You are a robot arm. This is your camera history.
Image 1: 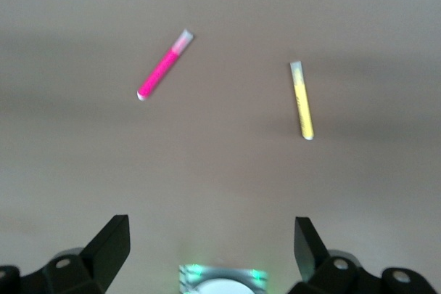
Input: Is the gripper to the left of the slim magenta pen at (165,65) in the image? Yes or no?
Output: No
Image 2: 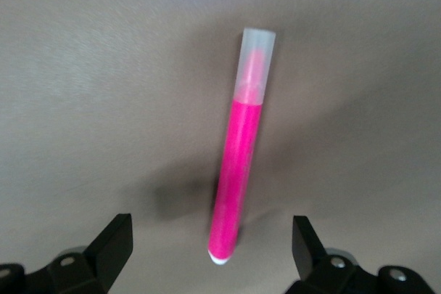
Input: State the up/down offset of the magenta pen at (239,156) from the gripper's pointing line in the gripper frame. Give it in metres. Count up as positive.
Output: 0.044
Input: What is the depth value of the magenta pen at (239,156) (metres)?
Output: 0.143
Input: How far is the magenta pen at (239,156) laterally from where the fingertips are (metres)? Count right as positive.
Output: 0.014
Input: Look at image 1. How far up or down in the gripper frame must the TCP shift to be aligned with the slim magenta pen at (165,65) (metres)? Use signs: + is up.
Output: 0.112
